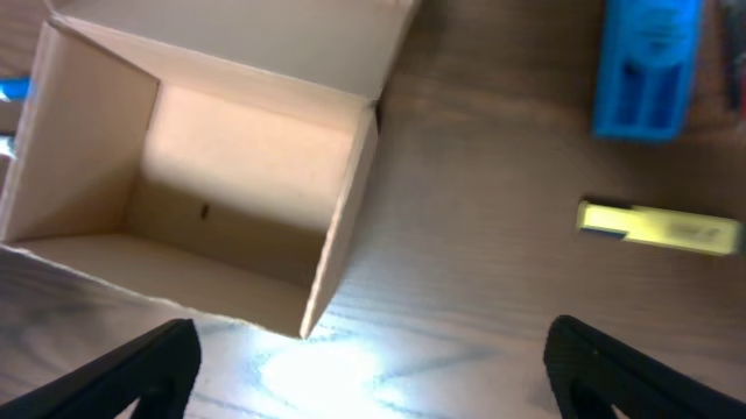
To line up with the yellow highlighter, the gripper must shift right.
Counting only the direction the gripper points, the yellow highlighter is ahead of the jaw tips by 17.5 centimetres.
